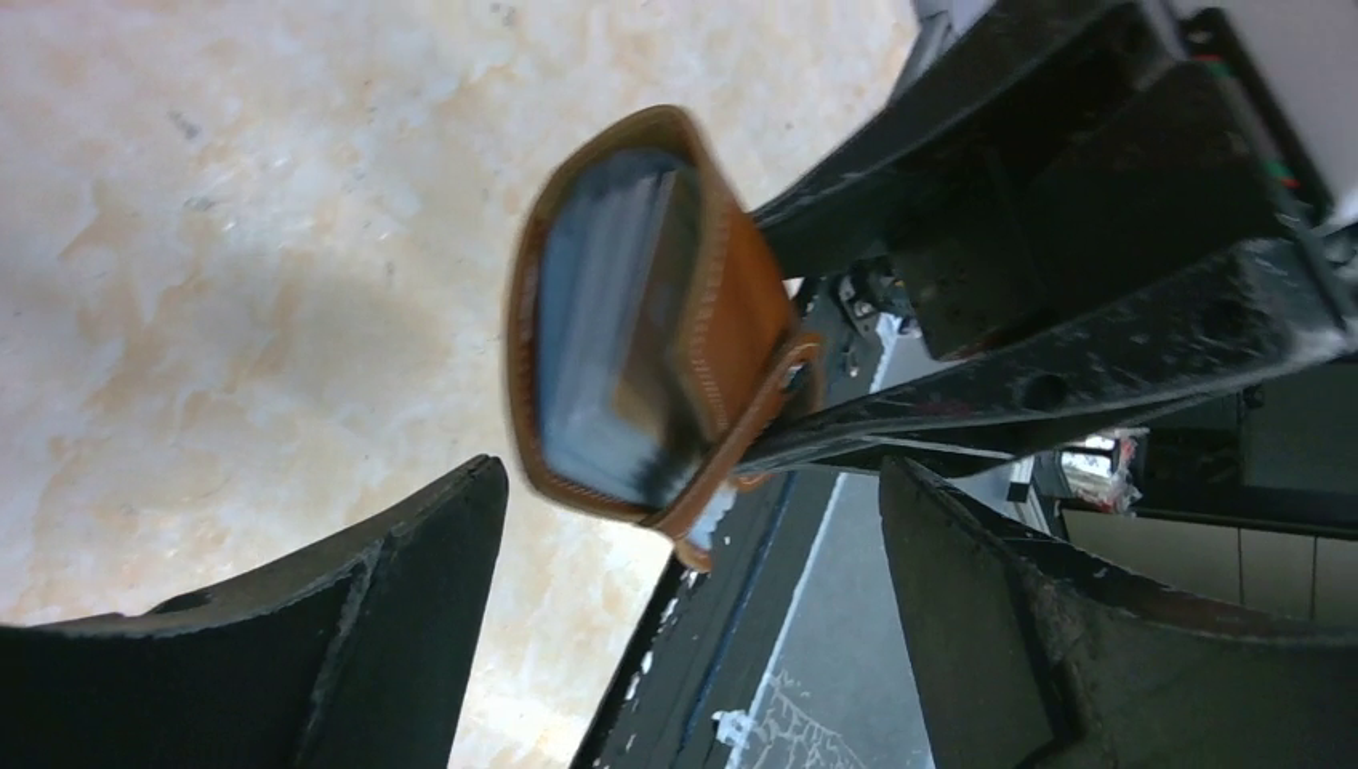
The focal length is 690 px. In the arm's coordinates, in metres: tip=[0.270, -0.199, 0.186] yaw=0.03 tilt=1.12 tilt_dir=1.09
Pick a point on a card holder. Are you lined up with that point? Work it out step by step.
Card holder: pixel (715, 364)
Where the gripper would land, going straight down: (690, 474)
Error right in the image ~ -0.007 m, ignoring height (the point only appears right of the landing spot because of the viewpoint)
Error up in the image ~ 0.023 m
Image right, in the arm's axes = (cos(yaw), sin(yaw)) = (cos(0.03), sin(0.03)) = (1.000, 0.030)
Image up, in the arm's axes = (-sin(yaw), cos(yaw)) = (-0.030, 1.000)
Move = error right * image right + error up * image up = -0.007 * (1.000, 0.030) + 0.023 * (-0.030, 1.000) = (-0.008, 0.023) m
Goal = tip + move = (0.270, -0.199) + (-0.008, 0.023) = (0.262, -0.176) m
Distance to move = sqrt((-0.008)**2 + 0.023**2) = 0.024 m
Lined up (within 0.02 m)? 0.024 >= 0.02, so no
